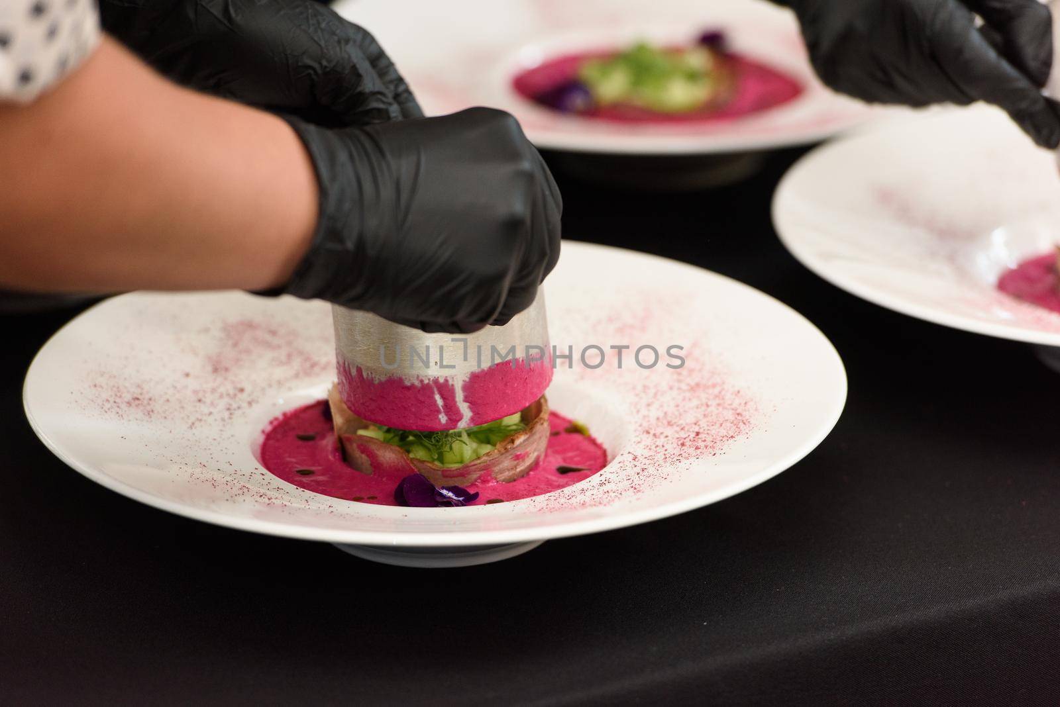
the purple edible flower at (430, 493) tip-to-tip length: 0.029 m
est. length of the beetroot sauce at (337, 480): 0.127 m
closer to viewer the beetroot sauce at (337, 480) vs the black nitrile glove at (432, 220): the black nitrile glove
the green herb garnish at (448, 440)–the black nitrile glove at (432, 220) distance: 0.116 m
